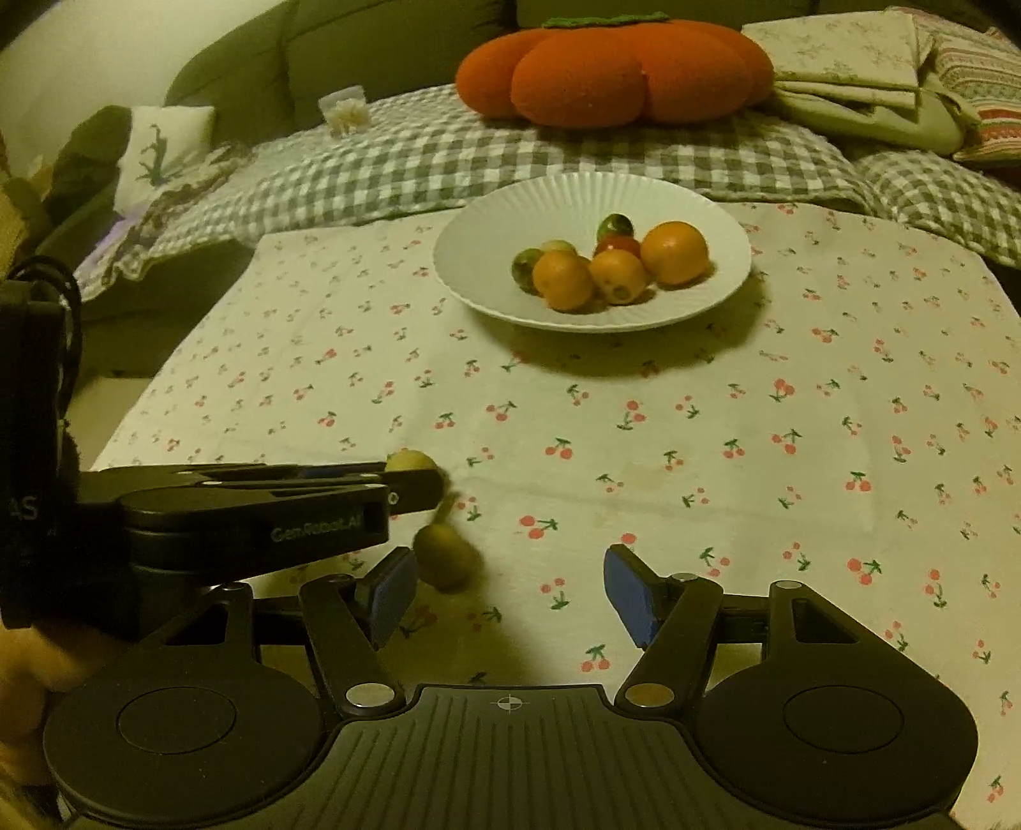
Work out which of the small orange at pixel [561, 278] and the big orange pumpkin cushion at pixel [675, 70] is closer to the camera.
small orange
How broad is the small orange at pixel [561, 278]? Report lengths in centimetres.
3.2
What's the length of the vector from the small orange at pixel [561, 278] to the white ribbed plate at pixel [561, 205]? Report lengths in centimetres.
13.5
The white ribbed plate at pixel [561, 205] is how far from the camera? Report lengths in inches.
13.6
